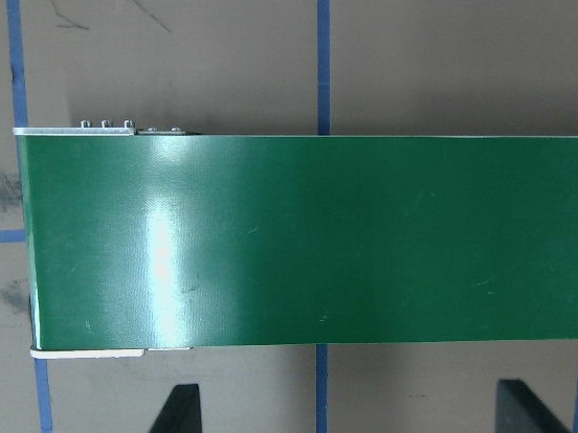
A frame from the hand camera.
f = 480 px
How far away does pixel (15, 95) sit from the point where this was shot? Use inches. about 15.5 in
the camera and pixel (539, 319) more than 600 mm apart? no
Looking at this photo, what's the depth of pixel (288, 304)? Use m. about 0.351 m
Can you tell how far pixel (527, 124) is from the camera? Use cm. about 40.4 cm
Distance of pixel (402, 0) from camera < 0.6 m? yes
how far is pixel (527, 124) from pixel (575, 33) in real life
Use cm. about 8.4 cm
